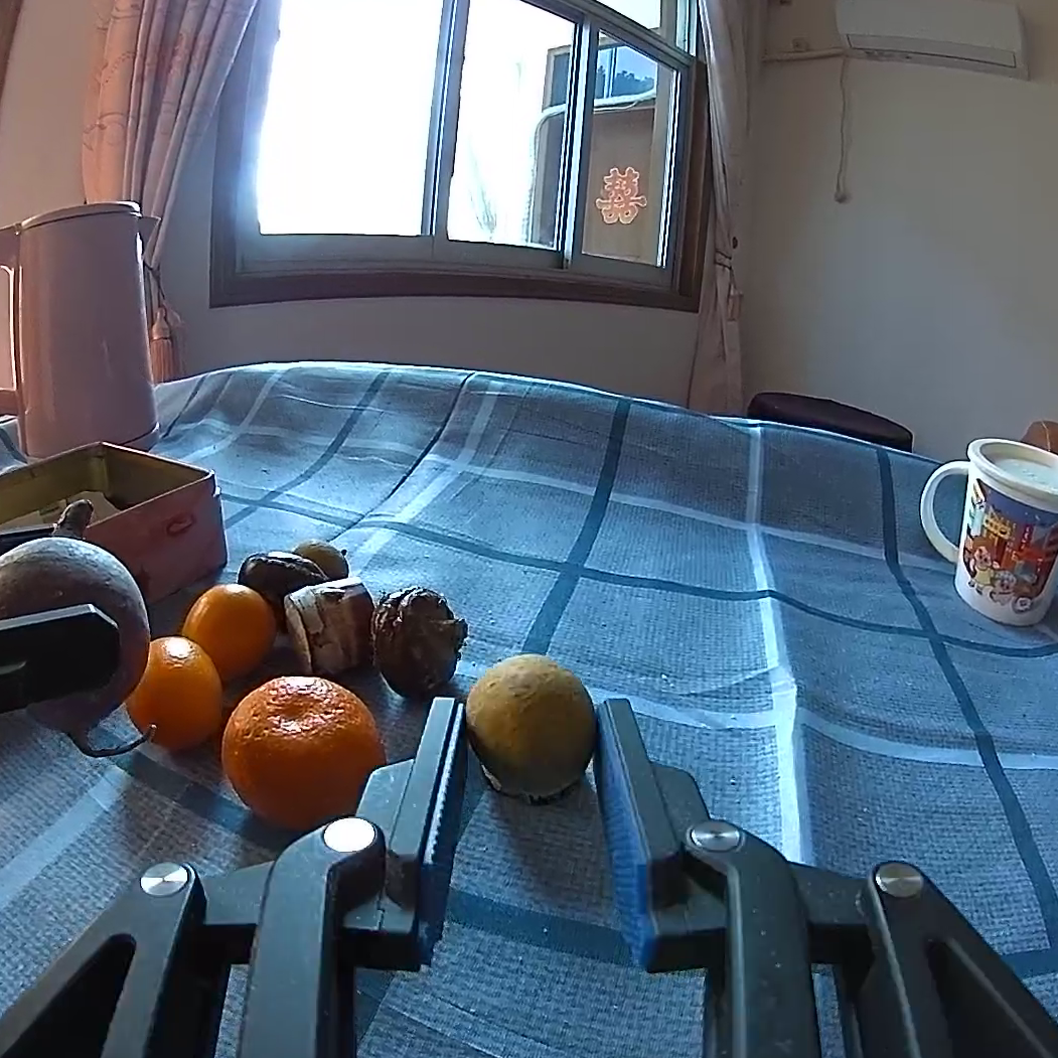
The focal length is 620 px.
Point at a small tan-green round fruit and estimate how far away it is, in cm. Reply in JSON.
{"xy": [531, 715], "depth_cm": 10.8}
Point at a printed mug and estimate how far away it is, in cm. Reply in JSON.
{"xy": [1029, 501], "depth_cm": 26.4}
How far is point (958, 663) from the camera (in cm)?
25.9
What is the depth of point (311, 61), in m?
1.029
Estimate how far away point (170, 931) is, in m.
0.055
